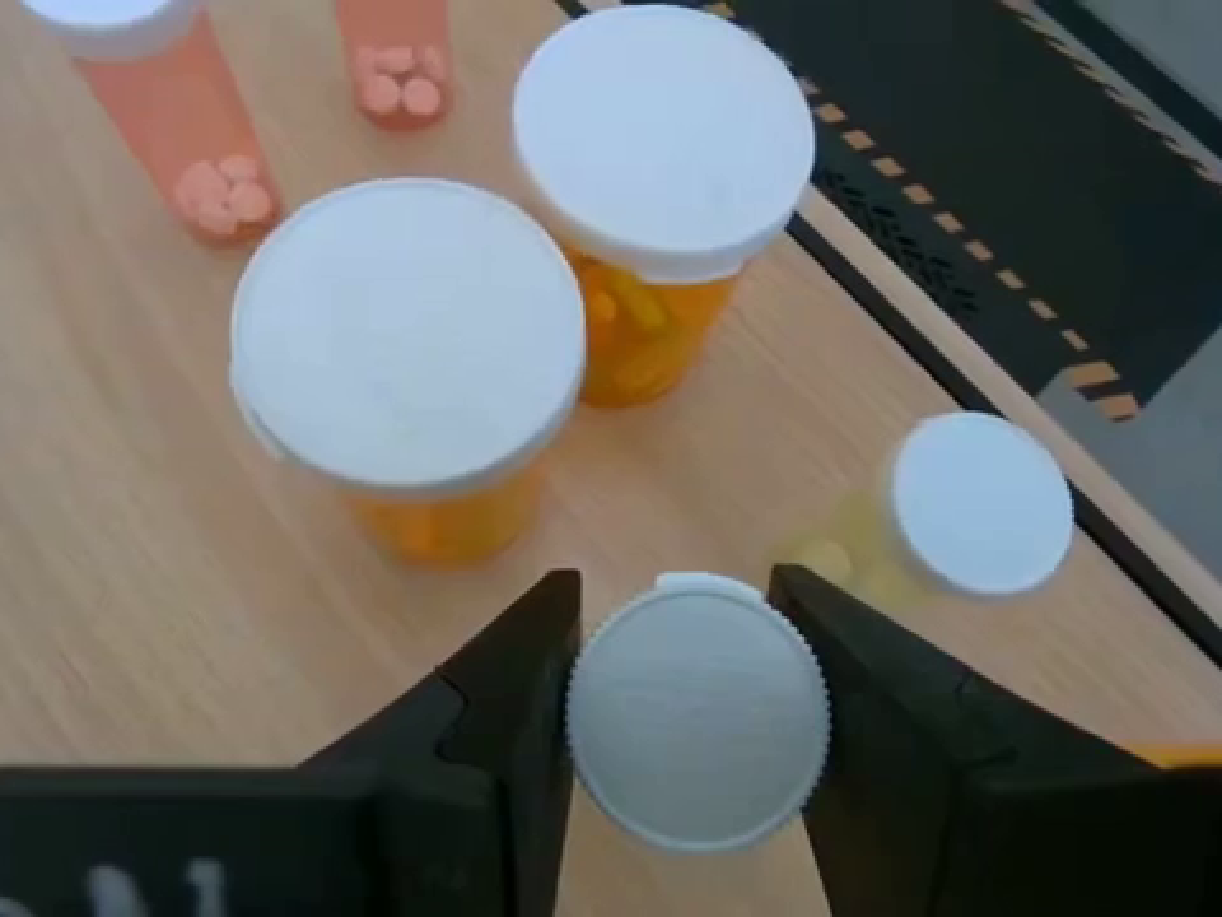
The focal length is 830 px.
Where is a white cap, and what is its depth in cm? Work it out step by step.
Position in the image: (663, 118)
Opposite edges: (525, 71), (796, 207)
Size in the image = sqrt((796 - 525)**2 + (207 - 71)**2) = 303 px
Physical size ~ 4.4 cm
Distance from the camera = focal length * physical size / size in the image = 830 * 4.4 / 303 = 12.1 cm
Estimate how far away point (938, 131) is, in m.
1.314
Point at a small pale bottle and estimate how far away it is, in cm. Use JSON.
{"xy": [141, 42], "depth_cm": 12.6}
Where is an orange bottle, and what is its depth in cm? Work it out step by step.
Position in the image: (400, 75)
Opposite edges: (350, 64), (449, 64)
Size in the image = 449 - 350 = 99 px
Physical size ~ 2.2 cm
Distance from the camera = focal length * physical size / size in the image = 830 * 2.2 / 99 = 18.4 cm
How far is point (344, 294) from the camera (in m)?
0.104
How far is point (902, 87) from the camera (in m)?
1.334
